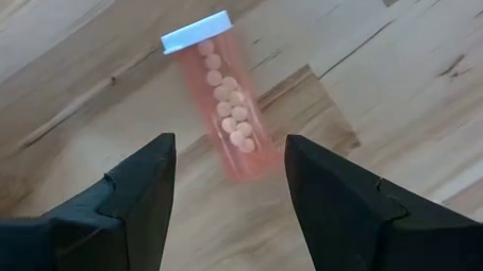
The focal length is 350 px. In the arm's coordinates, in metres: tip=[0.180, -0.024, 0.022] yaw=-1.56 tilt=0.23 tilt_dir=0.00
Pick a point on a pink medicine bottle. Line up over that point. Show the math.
Pink medicine bottle: at (201, 45)
Spot straight below the gripper: (229, 125)
Gap right in the picture ≈ -0.012 m
Gap up in the picture ≈ 0.033 m
Picture right, in the arm's axes = (cos(yaw), sin(yaw)) = (cos(-1.56), sin(-1.56)) = (0.011, -1.000)
Picture up, in the arm's axes = (-sin(yaw), cos(yaw)) = (1.000, 0.011)
Move = gap right * picture right + gap up * picture up = -0.012 * (0.011, -1.000) + 0.033 * (1.000, 0.011) = (0.033, 0.012) m
New position = tip + move = (0.180, -0.024) + (0.033, 0.012) = (0.213, -0.012) m
Length of the move = sqrt(0.033^2 + 0.012^2) = 0.035 m
Lined up to begin with (within 0.02 m)? 0.035 >= 0.02, so no
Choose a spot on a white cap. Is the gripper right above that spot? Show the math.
White cap: at (211, 26)
Spot straight below the gripper: (229, 125)
Gap right in the picture ≈ -0.008 m
Gap up in the picture ≈ 0.041 m
Picture right, in the arm's axes = (cos(yaw), sin(yaw)) = (cos(-1.56), sin(-1.56)) = (0.011, -1.000)
Picture up, in the arm's axes = (-sin(yaw), cos(yaw)) = (1.000, 0.011)
Move = gap right * picture right + gap up * picture up = -0.008 * (0.011, -1.000) + 0.041 * (1.000, 0.011) = (0.041, 0.008) m
New position = tip + move = (0.180, -0.024) + (0.041, 0.008) = (0.221, -0.016) m
Length of the move = sqrt(0.041^2 + 0.008^2) = 0.042 m
Lined up (within 0.02 m)? 0.042 >= 0.02, so no
